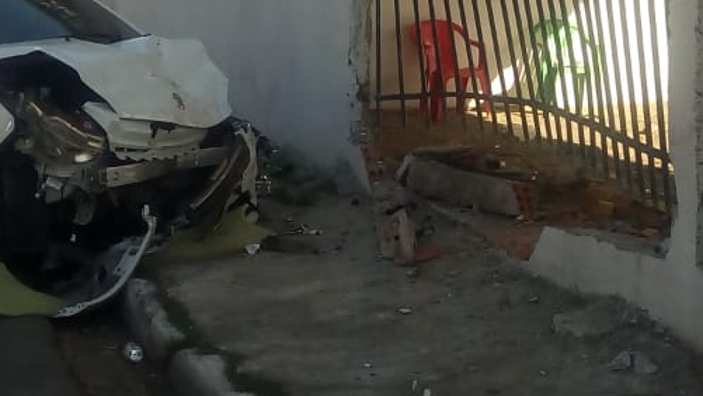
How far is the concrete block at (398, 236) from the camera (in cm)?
696.5
